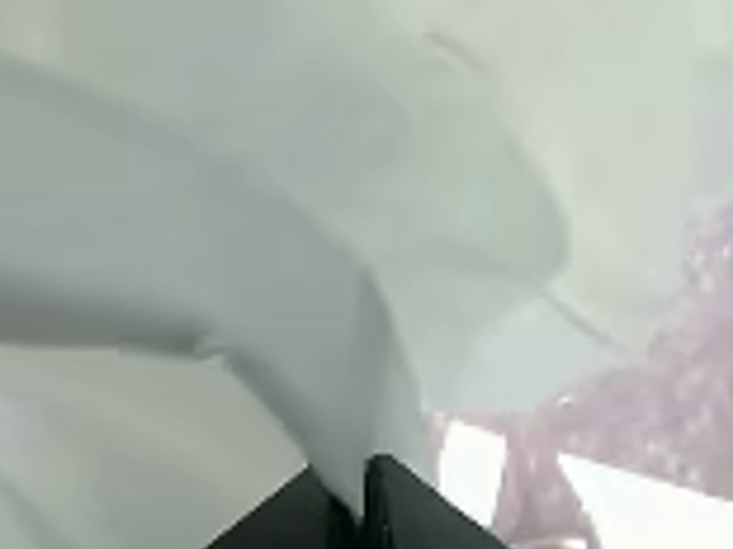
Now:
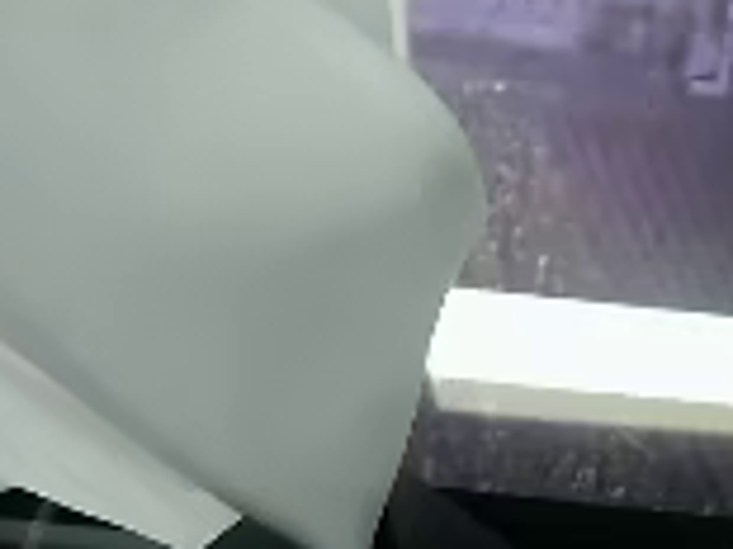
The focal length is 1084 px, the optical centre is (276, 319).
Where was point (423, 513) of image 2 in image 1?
on the gripper
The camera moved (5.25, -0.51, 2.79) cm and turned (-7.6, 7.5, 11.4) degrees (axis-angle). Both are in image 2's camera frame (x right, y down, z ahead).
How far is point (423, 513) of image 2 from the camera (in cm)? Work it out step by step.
Same point in image 1: it moves with the camera, so can't triangulate
Depth by eye ≈ 14.3 cm
